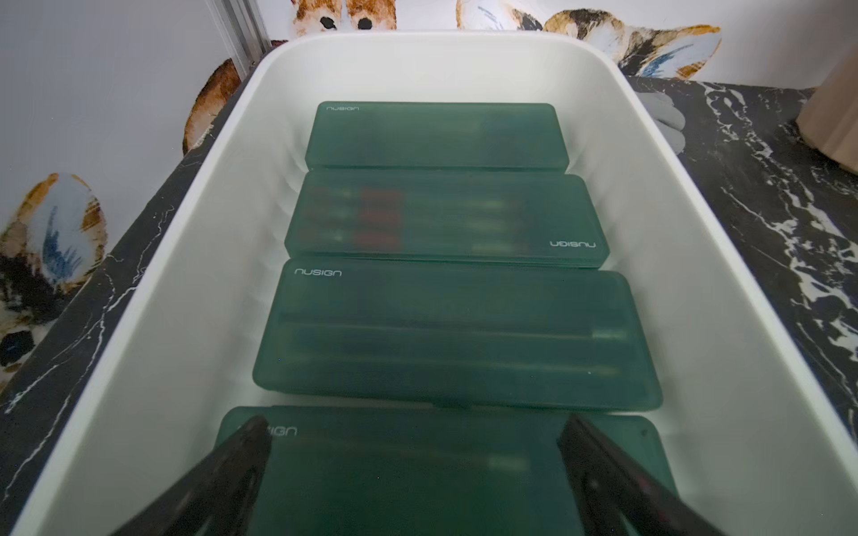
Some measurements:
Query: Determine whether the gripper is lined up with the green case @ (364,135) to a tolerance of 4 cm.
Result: No.
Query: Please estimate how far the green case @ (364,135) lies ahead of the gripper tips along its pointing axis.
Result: The green case @ (364,135): 181 mm.
